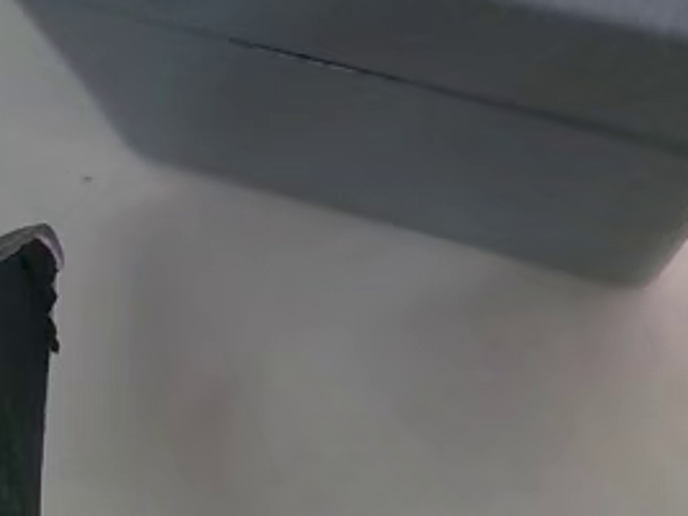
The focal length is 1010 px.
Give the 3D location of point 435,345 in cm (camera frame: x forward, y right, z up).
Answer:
(11.7, 1.0, -1.0)

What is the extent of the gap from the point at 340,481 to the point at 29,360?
0.121 ft

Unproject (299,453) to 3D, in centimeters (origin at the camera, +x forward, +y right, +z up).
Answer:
(11.2, -0.5, -2.1)

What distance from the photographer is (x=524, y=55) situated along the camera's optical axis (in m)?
0.075

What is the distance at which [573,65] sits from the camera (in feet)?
0.243

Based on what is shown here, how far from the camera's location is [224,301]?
0.384ft

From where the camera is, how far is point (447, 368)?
0.381 ft

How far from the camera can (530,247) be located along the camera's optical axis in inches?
4.51

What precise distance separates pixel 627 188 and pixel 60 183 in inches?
2.66

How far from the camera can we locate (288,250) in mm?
120

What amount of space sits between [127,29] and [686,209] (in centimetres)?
5.4

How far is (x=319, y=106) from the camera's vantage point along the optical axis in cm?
9.4

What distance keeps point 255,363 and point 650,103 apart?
0.056m

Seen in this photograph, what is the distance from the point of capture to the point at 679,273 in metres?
0.119

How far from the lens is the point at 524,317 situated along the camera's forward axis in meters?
0.118

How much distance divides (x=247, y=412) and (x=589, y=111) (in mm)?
53

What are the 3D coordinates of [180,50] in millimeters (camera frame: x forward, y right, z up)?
(91, -15, 19)

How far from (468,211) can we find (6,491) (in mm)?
54
